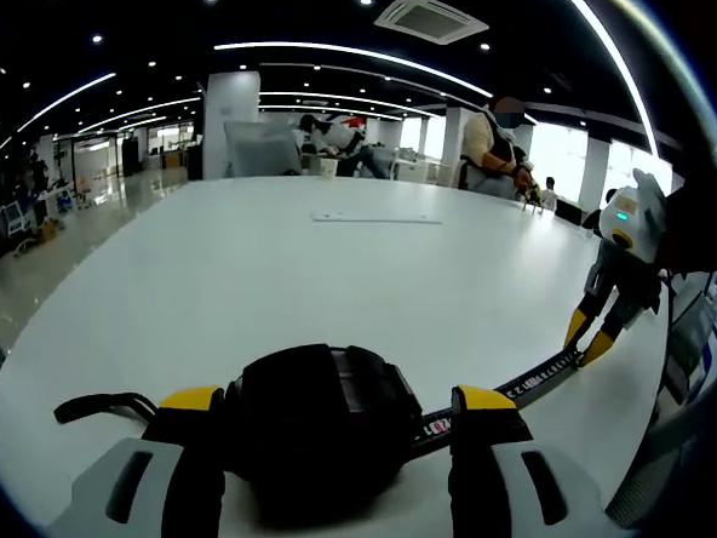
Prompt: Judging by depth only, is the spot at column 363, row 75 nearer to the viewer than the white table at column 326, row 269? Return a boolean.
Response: false

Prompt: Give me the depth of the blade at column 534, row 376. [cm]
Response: 17.8

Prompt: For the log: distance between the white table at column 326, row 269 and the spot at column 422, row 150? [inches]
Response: 258.4

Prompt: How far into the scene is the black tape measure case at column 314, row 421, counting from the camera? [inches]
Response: 2.7

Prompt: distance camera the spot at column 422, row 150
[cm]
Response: 591.7

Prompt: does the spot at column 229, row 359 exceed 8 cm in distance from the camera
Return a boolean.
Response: true

